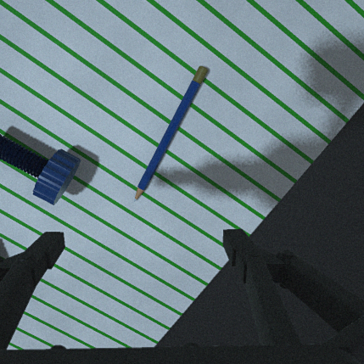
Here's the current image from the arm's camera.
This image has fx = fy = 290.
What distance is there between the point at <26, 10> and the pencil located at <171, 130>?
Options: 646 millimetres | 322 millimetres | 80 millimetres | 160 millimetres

160 millimetres

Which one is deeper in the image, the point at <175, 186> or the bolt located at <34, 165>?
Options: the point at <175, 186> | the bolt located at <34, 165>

the point at <175, 186>

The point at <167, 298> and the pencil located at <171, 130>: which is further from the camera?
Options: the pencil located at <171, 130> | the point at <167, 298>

the point at <167, 298>

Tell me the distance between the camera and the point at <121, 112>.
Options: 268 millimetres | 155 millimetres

268 millimetres

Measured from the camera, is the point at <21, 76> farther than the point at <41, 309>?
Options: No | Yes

No

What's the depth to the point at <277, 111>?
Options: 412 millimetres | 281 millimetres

281 millimetres

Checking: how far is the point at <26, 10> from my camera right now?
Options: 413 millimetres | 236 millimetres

236 millimetres

